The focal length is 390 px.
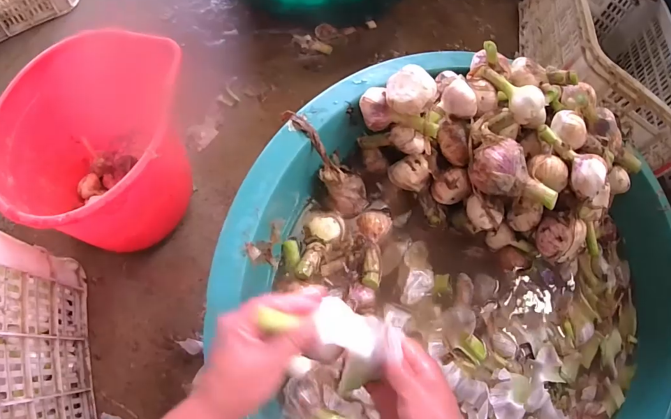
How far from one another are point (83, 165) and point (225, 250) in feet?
1.295

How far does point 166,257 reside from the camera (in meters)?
0.592

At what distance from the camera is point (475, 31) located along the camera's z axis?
874 mm

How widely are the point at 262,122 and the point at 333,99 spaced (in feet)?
0.859

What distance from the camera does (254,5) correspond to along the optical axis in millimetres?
734

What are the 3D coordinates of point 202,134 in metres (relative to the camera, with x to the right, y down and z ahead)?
(-0.233, -0.134, 0.656)

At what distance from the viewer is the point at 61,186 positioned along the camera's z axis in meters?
0.530

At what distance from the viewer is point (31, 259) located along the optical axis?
39.4 cm

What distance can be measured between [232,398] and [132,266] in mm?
407

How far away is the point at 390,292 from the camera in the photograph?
1.689ft

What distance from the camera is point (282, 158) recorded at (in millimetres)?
430

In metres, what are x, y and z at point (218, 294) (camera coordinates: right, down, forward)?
(-0.114, 0.084, 0.369)

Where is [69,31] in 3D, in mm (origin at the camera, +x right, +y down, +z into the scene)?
(-662, -463, 752)

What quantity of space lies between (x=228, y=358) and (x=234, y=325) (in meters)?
0.026

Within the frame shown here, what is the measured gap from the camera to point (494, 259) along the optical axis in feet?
1.756

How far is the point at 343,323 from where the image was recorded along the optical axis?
32.5 centimetres
